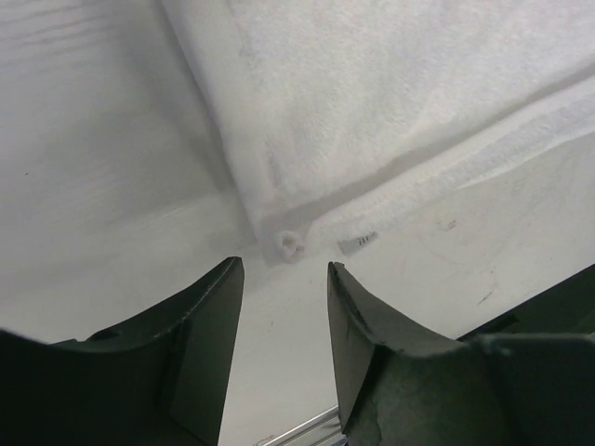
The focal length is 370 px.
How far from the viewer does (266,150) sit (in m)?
0.182

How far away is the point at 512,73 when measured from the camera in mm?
212

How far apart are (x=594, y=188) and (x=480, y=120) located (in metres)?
0.159

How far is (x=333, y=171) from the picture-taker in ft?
0.662

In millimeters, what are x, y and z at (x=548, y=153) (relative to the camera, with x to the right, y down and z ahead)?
(181, -53, 259)

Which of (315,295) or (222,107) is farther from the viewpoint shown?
(315,295)

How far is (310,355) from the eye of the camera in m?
0.273

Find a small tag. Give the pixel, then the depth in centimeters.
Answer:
(357, 241), 23.4 centimeters

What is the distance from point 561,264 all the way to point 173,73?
0.367m

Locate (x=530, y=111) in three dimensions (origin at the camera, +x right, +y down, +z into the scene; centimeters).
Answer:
(15.0, -7.4, 23.1)

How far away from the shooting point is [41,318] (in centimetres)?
18.4

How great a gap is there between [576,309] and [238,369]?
378mm

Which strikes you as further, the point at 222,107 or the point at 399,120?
the point at 399,120

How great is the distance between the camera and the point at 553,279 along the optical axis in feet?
1.140

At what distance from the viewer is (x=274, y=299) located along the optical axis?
233mm

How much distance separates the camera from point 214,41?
150 mm

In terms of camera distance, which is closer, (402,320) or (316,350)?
(402,320)

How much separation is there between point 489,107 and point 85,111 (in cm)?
21.6
